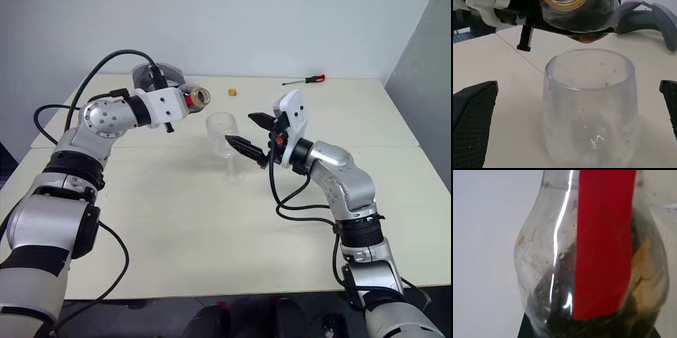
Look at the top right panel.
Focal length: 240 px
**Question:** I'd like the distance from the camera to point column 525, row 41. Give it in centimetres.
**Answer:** Point column 525, row 41 lies at roughly 24.1 cm from the camera.

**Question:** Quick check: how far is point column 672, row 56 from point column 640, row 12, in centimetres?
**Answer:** Straight-line distance, point column 672, row 56 to point column 640, row 12: 17.2 cm.

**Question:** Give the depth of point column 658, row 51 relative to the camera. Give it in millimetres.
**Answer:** Point column 658, row 51 appears at a camera distance of 567 mm.

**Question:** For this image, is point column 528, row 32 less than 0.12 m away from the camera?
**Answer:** No.

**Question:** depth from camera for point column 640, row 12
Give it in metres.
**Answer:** The camera is separated from point column 640, row 12 by 0.647 m.

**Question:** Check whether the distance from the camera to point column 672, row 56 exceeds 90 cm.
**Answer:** No.

